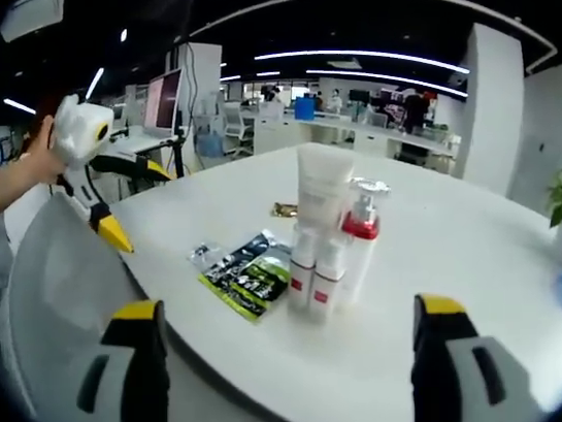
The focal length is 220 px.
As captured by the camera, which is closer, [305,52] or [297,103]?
[297,103]

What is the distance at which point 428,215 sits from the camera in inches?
18.76

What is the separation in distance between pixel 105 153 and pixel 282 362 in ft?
1.132

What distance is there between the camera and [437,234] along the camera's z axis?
1.298 feet

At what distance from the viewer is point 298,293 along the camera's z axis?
230mm

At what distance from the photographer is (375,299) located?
26.0cm

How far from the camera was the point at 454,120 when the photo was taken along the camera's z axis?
3667 millimetres

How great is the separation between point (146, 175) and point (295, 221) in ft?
0.970

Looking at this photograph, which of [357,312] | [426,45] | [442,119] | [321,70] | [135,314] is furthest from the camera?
[321,70]

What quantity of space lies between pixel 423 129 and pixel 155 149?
12.576 ft

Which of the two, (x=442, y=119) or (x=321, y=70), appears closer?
(x=442, y=119)

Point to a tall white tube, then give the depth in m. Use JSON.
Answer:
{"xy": [322, 190], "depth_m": 0.207}

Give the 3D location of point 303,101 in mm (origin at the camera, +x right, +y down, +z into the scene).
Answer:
(314, -1558, 2801)

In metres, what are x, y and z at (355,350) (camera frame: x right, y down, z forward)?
(0.081, 0.156, 0.195)

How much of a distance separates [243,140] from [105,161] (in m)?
3.519

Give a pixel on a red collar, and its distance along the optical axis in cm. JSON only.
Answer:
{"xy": [361, 226], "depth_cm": 19.5}

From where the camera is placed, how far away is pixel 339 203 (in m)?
0.204

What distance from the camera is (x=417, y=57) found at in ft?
9.281

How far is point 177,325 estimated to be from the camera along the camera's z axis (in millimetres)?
216
